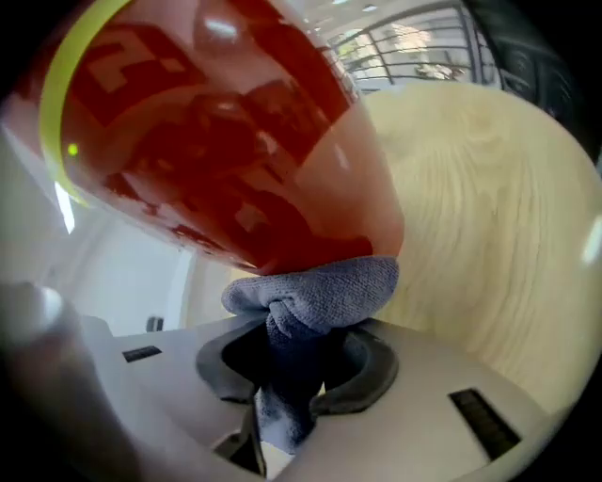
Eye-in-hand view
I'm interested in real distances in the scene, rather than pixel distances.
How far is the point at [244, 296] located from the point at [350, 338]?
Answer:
71 millimeters
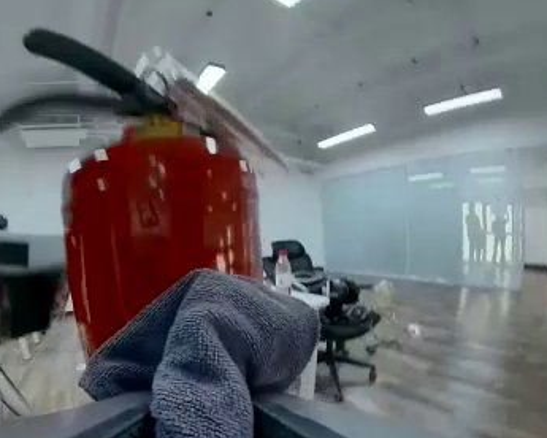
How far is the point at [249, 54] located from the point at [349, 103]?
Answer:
2492 millimeters
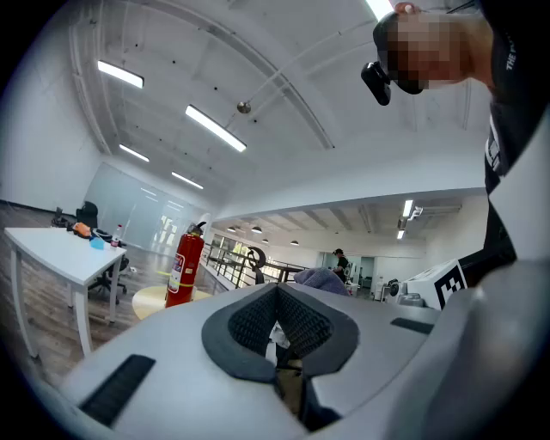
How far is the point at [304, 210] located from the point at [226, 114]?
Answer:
2705 millimeters
